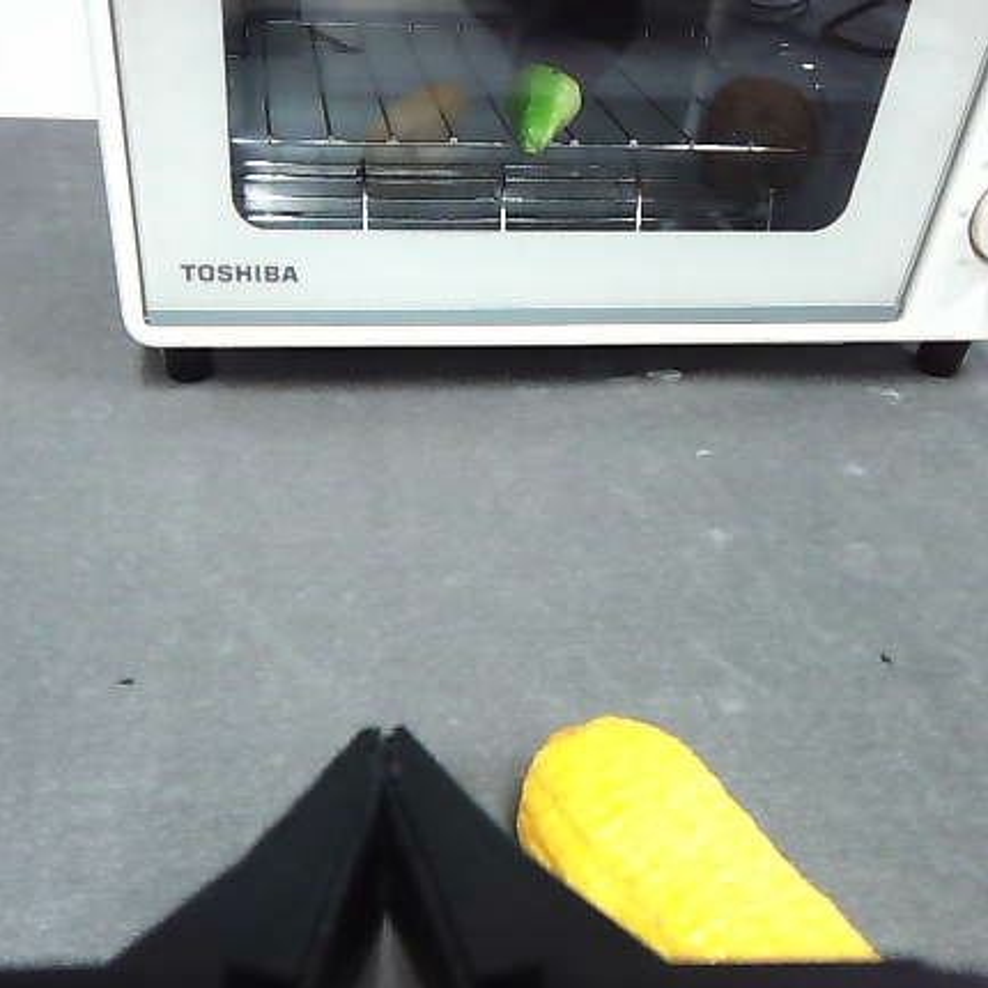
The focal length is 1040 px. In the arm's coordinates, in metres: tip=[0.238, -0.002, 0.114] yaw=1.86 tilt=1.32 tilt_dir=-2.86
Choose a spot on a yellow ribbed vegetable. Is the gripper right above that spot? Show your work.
Yellow ribbed vegetable: at (678, 844)
Spot straight below the gripper: below the image
Offset right in the image ≈ 0.059 m
Offset up in the image ≈ 0.046 m
Image right, in the arm's axes = (cos(yaw), sin(yaw)) = (cos(1.86), sin(1.86)) = (-0.285, 0.958)
Image up, in the arm's axes = (-sin(yaw), cos(yaw)) = (-0.958, -0.285)
Move = offset right * image right + offset up * image up = 0.059 * (-0.285, 0.958) + 0.046 * (-0.958, -0.285) = (-0.061, 0.043) m
New position = tip + move = (0.238, -0.002) + (-0.061, 0.043) = (0.177, 0.041) m
Length of the move = sqrt((-0.061)^2 + 0.043^2) = 0.075 m
Lined up (within 0.02 m)? 0.075 >= 0.02, so no
